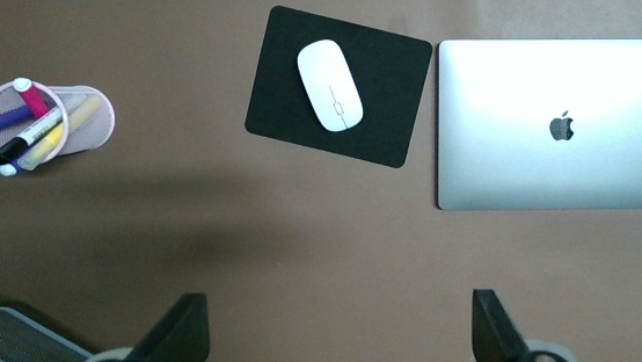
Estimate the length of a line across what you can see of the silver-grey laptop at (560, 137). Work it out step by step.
True size ≈ 20.7 cm
Opposite edges: (560, 41), (560, 208)
Size in pixels = 208 − 41 = 167 px
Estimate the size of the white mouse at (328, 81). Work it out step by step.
True size ≈ 11.0 cm
Opposite edges: (313, 42), (347, 128)
Size in pixels = √((347 − 313)² + (128 − 42)²) = 92 px
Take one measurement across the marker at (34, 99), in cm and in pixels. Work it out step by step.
True size ≈ 4.6 cm
Opposite edges: (18, 78), (45, 114)
Size in pixels = √((45 − 18)² + (114 − 78)²) = 45 px
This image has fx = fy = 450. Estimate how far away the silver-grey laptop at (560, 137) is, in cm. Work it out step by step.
Distance from the camera = focal length × true size / size in pixels = 450 × 20.7 / 167 = 55.8 cm
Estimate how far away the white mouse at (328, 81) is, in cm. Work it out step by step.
Distance from the camera = focal length × true size / size in pixels = 450 × 11.0 / 92 = 53.8 cm
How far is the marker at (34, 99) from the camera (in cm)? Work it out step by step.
Distance from the camera = focal length × true size / size in pixels = 450 × 4.6 / 45 = 46.0 cm
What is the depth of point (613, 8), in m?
0.548
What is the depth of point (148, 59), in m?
0.557
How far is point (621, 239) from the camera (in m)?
0.569
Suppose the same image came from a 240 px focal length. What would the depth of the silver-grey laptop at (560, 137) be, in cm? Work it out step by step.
Distance from the camera = focal length × true size / size in pixels = 240 × 20.7 / 167 = 29.7 cm
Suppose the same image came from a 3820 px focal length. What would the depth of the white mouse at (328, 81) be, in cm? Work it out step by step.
Distance from the camera = focal length × true size / size in pixels = 3820 × 11.0 / 92 = 456.7 cm
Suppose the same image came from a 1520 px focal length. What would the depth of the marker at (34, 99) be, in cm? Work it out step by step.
Distance from the camera = focal length × true size / size in pixels = 1520 × 4.6 / 45 = 155.4 cm
